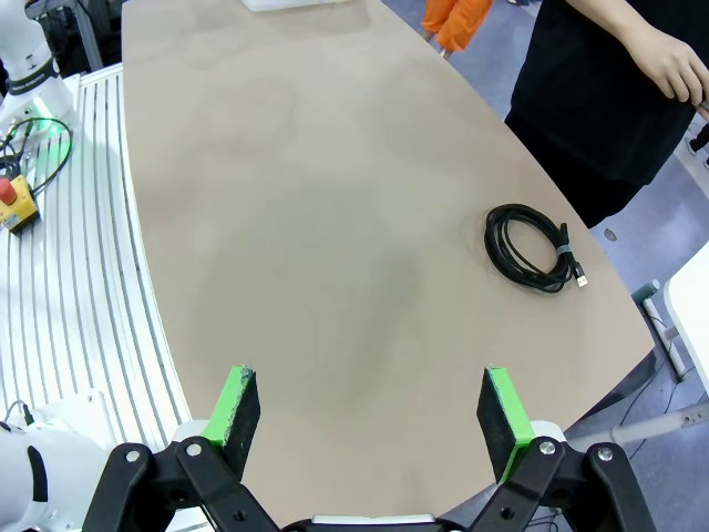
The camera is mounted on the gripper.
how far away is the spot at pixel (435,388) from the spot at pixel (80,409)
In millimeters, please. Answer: approx 485 millimeters
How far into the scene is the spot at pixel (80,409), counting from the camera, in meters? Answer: Estimated at 0.450 meters.
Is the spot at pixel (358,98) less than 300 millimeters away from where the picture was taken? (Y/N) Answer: N.
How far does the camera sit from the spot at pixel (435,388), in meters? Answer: Approximately 0.409 meters.
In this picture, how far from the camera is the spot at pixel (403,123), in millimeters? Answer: Around 589 millimeters.
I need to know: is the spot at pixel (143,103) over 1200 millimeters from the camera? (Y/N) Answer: N.
